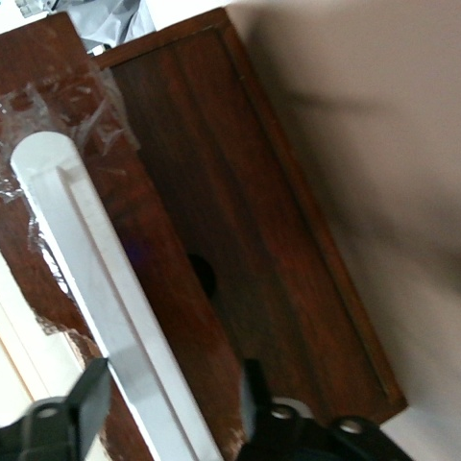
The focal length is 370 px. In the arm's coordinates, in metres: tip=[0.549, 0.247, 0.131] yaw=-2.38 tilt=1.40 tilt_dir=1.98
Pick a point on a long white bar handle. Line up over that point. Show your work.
Long white bar handle: at (94, 279)
Where the gripper would land: (170, 354)
Gap right in the picture ≈ -0.041 m
Gap up in the picture ≈ 0.021 m
Picture right, in the arm's axes = (cos(yaw), sin(yaw)) = (cos(-2.38), sin(-2.38)) = (-0.724, -0.690)
Picture up, in the arm's axes = (-sin(yaw), cos(yaw)) = (0.690, -0.724)
Move = gap right · picture right + gap up · picture up = -0.041 · (-0.724, -0.690) + 0.021 · (0.690, -0.724) = (0.044, 0.013) m
Target = tip + move = (0.549, 0.247) + (0.044, 0.013) = (0.593, 0.260) m
Distance to move = √(0.044² + 0.013²) = 0.046 m
Lined up before moving (within 0.02 m)? 0.046 ≥ 0.02, so no
